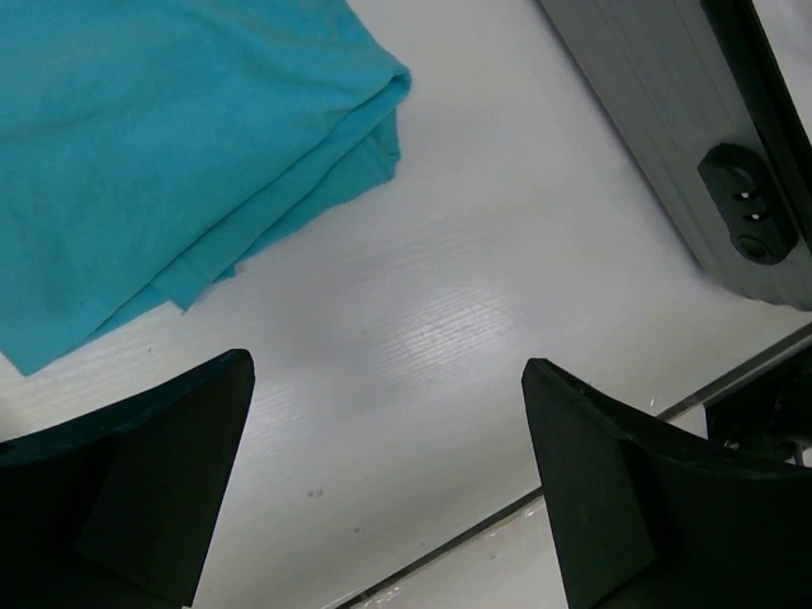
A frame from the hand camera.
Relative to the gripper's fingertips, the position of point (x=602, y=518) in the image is lower.
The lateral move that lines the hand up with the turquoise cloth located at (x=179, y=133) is 0.096 metres to the left.
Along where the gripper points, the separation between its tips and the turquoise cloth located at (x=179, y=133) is 0.117 metres.
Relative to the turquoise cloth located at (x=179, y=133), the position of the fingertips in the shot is lower.
